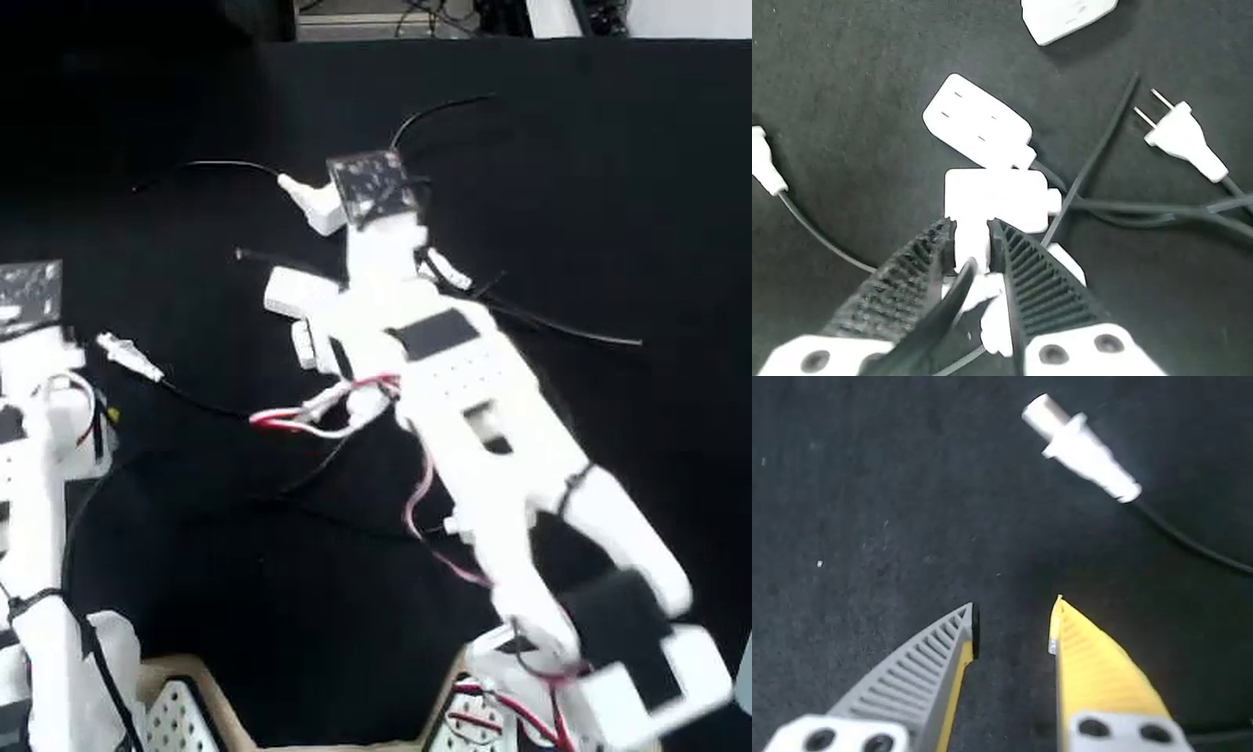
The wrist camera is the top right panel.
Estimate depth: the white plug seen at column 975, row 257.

Approx. 12 cm

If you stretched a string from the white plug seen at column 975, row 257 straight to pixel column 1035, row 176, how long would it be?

Approx. 6 cm

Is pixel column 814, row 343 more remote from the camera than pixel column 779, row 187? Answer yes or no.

No

